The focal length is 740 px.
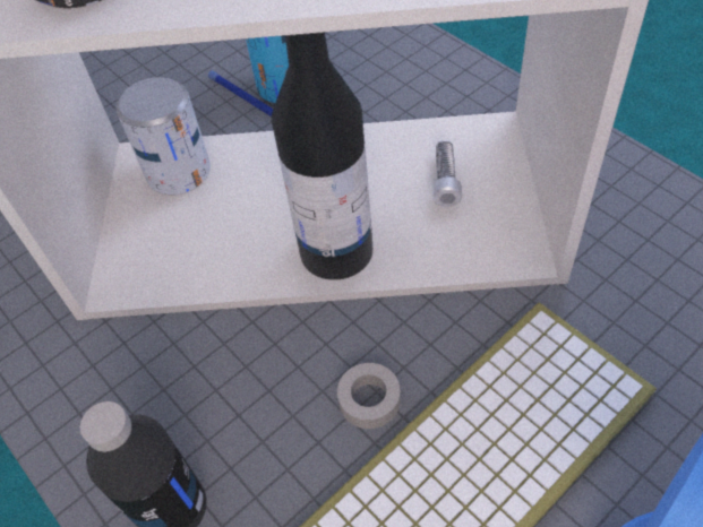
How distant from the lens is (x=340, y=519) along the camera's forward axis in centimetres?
59.6

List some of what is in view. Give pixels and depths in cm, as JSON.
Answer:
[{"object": "bottle", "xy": [142, 471], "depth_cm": 51.4}, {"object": "can", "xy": [164, 135], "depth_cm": 75.3}, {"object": "bolt", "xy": [445, 176], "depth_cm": 78.0}]

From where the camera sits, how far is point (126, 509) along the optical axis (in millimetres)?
547

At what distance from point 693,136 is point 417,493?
1723 mm

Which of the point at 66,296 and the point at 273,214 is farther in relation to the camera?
the point at 273,214

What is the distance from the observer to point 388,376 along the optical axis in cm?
66.7

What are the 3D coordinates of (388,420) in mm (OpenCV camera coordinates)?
(33, 139, 657)

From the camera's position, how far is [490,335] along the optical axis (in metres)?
0.705

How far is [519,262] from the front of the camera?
0.739m

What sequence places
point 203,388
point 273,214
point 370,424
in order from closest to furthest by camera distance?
1. point 370,424
2. point 203,388
3. point 273,214

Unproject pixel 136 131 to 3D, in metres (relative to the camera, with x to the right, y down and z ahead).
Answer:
(-0.216, -0.133, 0.749)

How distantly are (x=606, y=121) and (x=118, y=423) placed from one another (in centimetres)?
41.3

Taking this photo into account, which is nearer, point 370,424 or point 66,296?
point 370,424

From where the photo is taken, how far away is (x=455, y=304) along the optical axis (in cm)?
72.9

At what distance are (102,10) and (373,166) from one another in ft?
1.274

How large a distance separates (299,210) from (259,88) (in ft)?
0.994

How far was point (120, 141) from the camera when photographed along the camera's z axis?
2.958 ft

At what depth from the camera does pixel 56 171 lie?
2.297 feet
